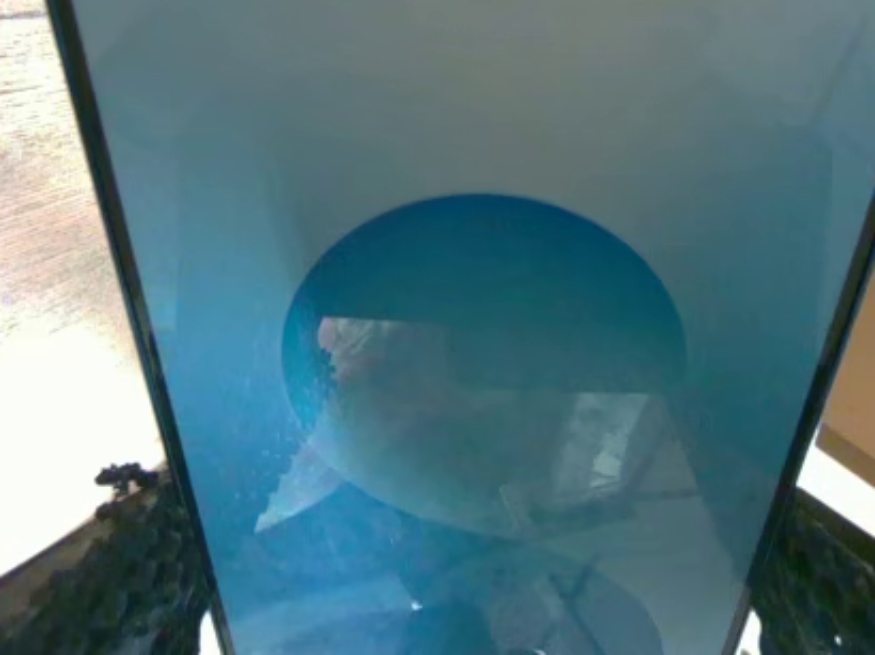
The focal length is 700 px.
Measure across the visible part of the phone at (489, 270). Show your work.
Actual size: about 7.7 cm
Opposite edges: (120, 270), (867, 270)
Apparent size = 867 - 120 = 747 px
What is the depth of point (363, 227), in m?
0.07
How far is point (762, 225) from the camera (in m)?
0.07
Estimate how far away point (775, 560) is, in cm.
8.3
